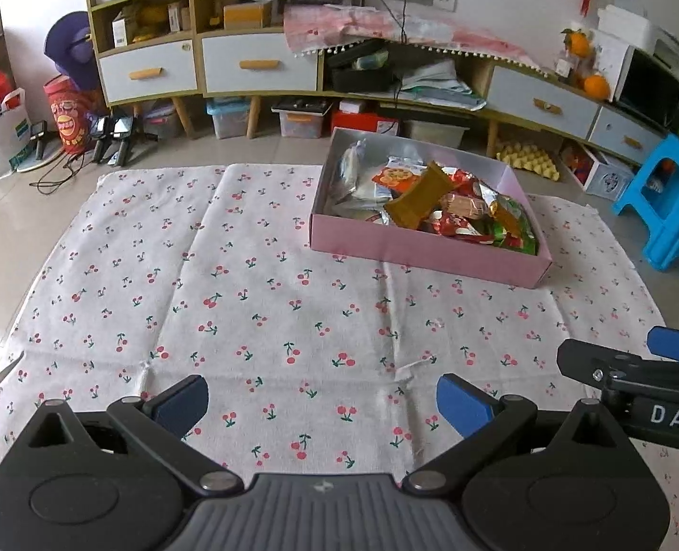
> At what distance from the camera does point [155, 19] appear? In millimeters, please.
around 874mm
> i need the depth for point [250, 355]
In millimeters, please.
around 269mm
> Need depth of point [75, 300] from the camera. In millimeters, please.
around 284mm
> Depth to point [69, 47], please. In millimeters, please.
around 782mm
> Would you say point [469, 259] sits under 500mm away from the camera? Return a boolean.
true
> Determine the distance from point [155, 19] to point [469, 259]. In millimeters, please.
around 1290mm
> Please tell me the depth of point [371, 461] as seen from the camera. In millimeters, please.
around 219mm
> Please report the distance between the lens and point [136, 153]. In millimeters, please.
around 1088mm
